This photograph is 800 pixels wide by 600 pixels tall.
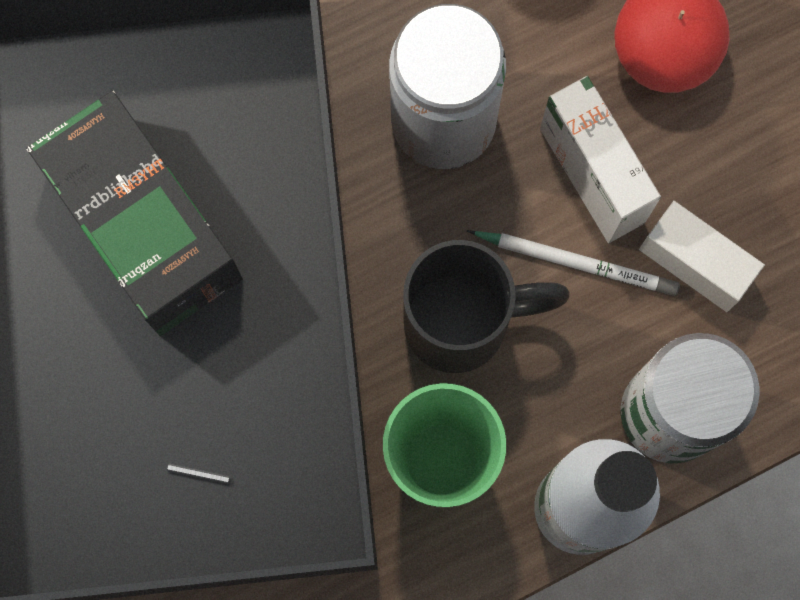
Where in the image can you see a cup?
(444, 445)

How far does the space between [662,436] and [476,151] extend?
0.760 feet

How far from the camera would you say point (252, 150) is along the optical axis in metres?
1.124

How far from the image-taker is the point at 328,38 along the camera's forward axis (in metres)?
1.141

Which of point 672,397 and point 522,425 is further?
point 522,425

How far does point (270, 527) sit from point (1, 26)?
37.2 centimetres

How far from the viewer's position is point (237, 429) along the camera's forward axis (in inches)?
42.95

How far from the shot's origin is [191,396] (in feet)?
3.592

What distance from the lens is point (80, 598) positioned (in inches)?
39.33

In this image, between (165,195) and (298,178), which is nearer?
(165,195)

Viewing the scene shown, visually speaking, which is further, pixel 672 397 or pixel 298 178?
pixel 298 178

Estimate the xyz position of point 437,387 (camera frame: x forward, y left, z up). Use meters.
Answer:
(0.993, -0.022, -0.051)

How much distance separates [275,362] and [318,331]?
3.4 cm

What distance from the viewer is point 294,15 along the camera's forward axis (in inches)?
44.91

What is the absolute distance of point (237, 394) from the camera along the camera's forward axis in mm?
1095

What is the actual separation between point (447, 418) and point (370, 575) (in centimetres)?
11.2

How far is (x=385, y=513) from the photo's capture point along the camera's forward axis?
3.556 ft

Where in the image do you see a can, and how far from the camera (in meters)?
(690,398), 0.974 meters

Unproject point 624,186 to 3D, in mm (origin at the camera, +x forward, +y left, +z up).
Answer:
(1045, -138, 70)
